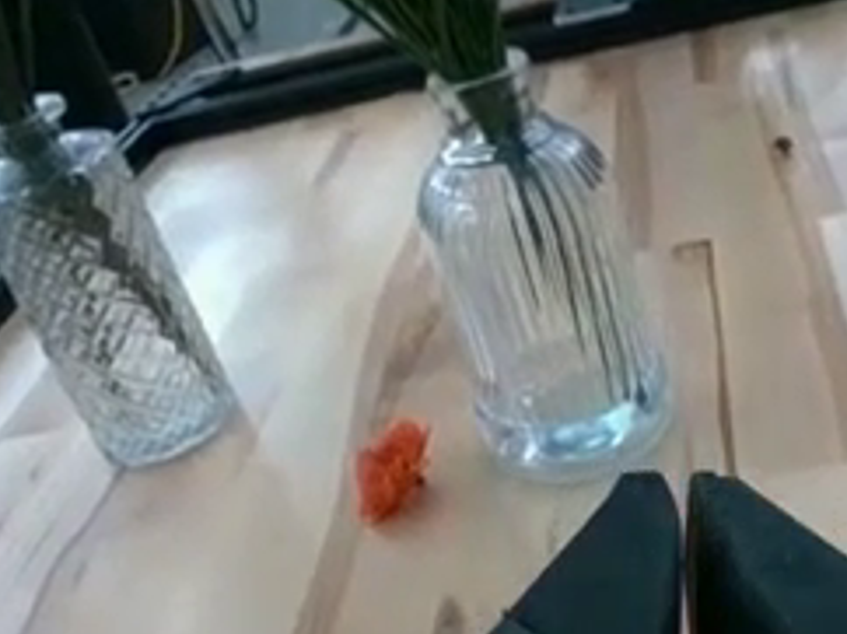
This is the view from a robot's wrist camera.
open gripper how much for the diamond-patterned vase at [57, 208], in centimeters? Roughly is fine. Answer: approx. 5 centimeters
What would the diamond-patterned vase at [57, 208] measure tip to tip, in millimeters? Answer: approx. 130 millimeters
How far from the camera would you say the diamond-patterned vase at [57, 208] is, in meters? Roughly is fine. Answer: approx. 0.38 meters
